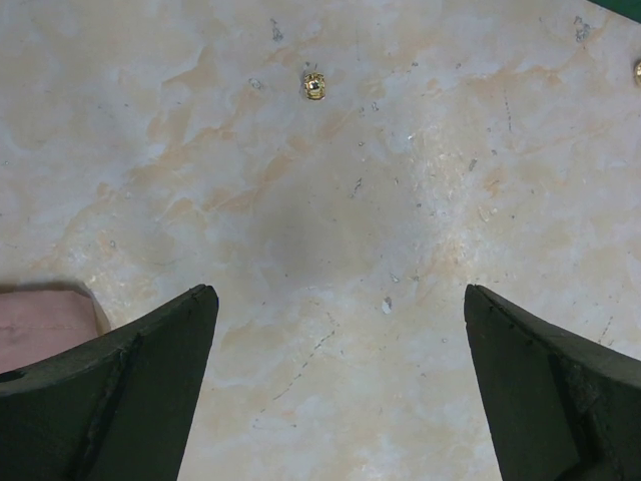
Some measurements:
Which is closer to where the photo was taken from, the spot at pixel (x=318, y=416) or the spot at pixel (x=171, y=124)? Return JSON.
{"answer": "spot at pixel (x=171, y=124)"}
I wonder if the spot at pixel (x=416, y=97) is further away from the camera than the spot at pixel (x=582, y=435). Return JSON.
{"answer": true}
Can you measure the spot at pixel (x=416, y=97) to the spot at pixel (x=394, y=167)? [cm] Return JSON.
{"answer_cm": 3.6}
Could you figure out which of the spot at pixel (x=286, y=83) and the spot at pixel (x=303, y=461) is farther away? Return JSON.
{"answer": "spot at pixel (x=303, y=461)"}
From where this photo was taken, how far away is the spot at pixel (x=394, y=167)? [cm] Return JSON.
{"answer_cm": 21.7}
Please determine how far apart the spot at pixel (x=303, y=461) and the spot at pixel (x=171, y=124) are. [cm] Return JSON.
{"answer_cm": 19.0}
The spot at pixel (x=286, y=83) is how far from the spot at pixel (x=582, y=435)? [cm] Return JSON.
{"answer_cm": 18.1}
